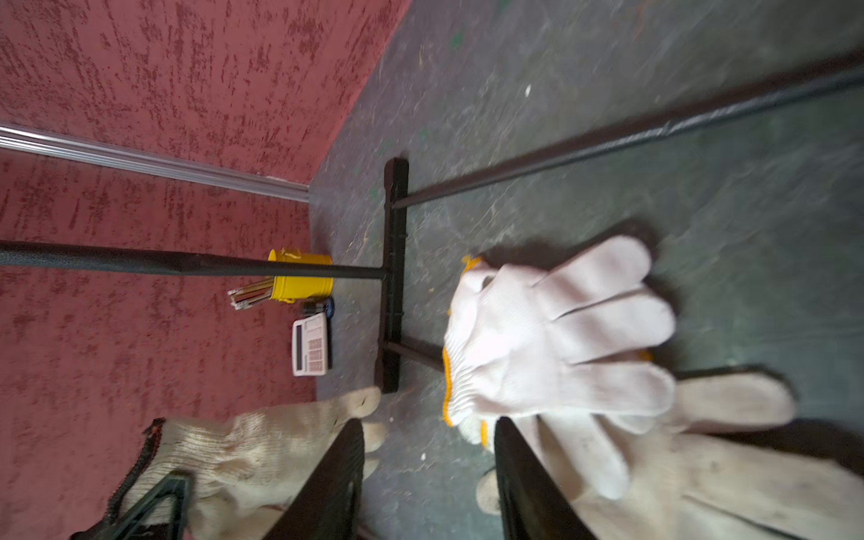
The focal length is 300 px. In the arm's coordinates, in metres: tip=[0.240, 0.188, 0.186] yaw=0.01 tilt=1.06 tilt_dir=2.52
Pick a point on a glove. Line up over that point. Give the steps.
Glove: at (712, 488)
Going straight down, the gripper lands at: (629, 369)
Offset right in the image ≈ 0.032 m
Offset up in the image ≈ -0.049 m
Image right, in the arm's axes = (cos(yaw), sin(yaw)) = (cos(0.01), sin(0.01)) = (1.000, 0.010)
Image up, in the arm's axes = (-sin(yaw), cos(yaw)) = (-0.010, 1.000)
Move = offset right × image right + offset up × image up = 0.032 × (1.000, 0.010) + (-0.049) × (-0.010, 1.000) = (0.032, -0.049) m
New position = tip + move = (0.240, 0.188) + (0.032, -0.049) = (0.272, 0.139) m
Distance to move = √(0.032² + (-0.049)²) = 0.059 m
Lined up already (within 0.02 m)? 0.059 ≥ 0.02, so no
